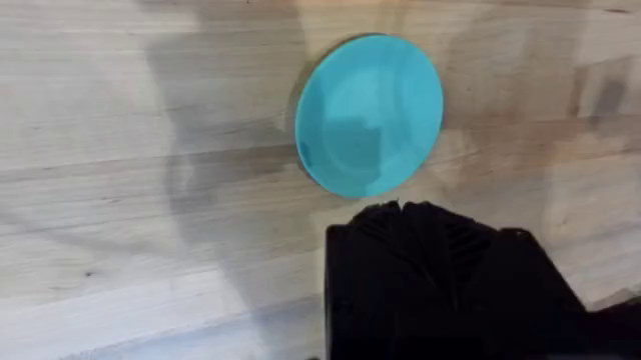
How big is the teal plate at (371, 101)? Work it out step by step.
True span ~ 11.4 cm
Edges: (309, 174), (426, 58)
Apparent span = sqrt((426 - 309)**2 + (174 - 58)**2) = 165 px
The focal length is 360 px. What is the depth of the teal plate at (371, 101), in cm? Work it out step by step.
Depth = focal length * true span / apparent span = 360 * 11.4 / 165 = 24.9 cm
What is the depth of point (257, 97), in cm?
23.2
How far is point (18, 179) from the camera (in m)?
0.203
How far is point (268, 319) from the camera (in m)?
0.308
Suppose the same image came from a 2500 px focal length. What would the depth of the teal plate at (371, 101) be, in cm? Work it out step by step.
Depth = focal length * true span / apparent span = 2500 * 11.4 / 165 = 172.7 cm
